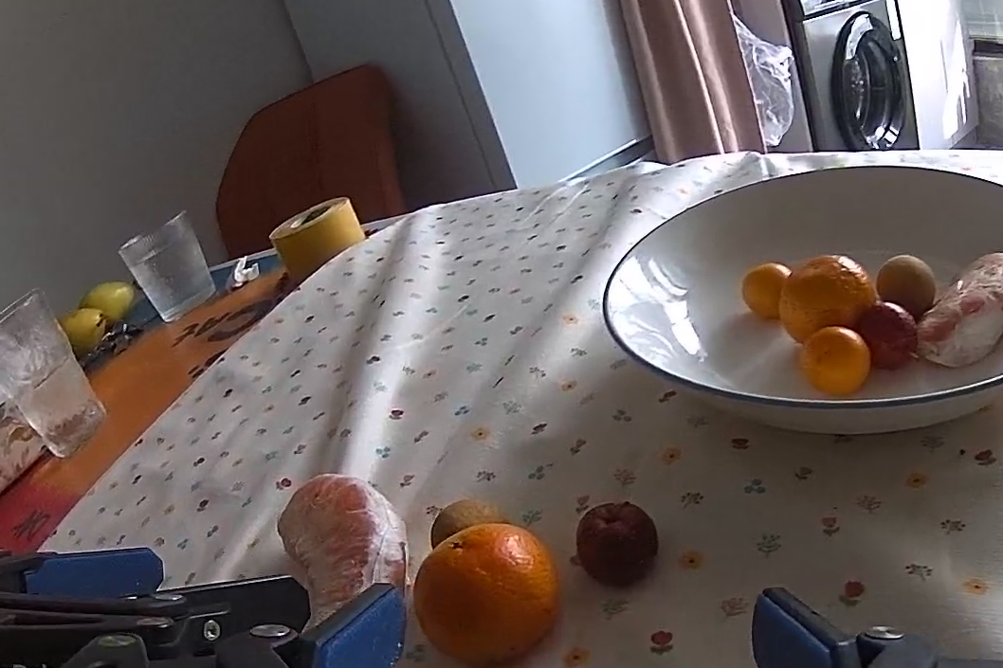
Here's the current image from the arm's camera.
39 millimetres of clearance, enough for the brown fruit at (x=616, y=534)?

Yes

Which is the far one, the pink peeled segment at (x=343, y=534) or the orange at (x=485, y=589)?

The pink peeled segment

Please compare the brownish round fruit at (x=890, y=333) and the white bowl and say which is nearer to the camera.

The brownish round fruit

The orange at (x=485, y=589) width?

About 44 millimetres

